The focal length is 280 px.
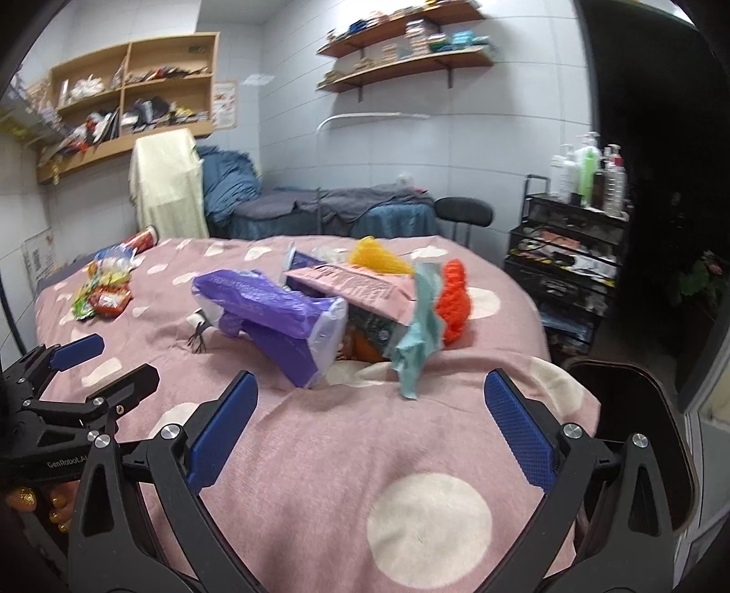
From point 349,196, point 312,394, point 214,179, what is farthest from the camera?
point 214,179

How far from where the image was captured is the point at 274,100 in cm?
224.4

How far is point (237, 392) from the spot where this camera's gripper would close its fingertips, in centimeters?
6.3

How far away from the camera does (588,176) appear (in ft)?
2.09

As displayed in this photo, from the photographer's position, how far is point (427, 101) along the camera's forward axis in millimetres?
1273

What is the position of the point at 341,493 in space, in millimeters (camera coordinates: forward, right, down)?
(120, -15, 104)

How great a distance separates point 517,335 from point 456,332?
7.2cm

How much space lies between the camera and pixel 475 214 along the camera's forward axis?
123.4cm

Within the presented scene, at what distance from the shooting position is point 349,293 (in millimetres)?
263

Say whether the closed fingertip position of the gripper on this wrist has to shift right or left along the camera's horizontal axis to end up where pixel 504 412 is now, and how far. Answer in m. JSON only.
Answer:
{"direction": "right", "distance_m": 0.049}

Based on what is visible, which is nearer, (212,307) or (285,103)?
(212,307)

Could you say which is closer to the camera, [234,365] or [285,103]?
[234,365]

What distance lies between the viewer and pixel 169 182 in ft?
4.11

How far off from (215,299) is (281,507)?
173mm

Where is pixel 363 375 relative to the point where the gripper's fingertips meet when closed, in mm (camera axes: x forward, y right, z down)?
(126, -7, 39)

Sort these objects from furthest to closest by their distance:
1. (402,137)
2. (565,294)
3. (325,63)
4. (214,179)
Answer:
(214,179), (325,63), (402,137), (565,294)

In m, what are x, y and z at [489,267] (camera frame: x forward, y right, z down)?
(0.445, 0.201, -0.046)

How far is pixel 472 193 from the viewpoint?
131.3 centimetres

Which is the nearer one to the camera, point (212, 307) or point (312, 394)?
point (312, 394)

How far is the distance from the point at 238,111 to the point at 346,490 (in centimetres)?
341.1

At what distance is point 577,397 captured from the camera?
0.622 feet

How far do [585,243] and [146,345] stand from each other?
3.249 feet

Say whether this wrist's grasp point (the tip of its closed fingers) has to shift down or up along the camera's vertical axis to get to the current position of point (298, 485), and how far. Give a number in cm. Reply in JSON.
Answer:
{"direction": "down", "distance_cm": 6.7}

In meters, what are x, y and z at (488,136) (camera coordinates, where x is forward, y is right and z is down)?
(1.131, 0.581, -0.778)

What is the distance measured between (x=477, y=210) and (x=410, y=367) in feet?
3.98

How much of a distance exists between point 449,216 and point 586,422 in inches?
49.89

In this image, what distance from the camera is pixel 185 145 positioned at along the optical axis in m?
1.29
